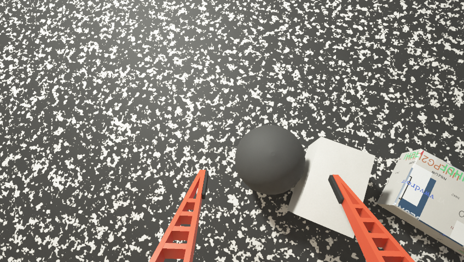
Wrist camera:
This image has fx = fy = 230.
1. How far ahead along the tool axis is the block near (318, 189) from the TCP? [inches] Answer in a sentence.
The approach depth from the fingertips to the block near (318, 189) is about 0.2 in.
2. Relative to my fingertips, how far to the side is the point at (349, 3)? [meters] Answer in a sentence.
The side-to-side move that centers the gripper on the point at (349, 3) is 0.103 m to the right.
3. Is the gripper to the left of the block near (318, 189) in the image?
Yes.
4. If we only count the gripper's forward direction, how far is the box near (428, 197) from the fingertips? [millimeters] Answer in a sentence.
Counting only the direction the gripper points, the box near (428, 197) is ahead of the jaw tips by 8 mm.
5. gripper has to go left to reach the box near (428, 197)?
No.
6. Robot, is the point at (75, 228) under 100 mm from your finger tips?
No.
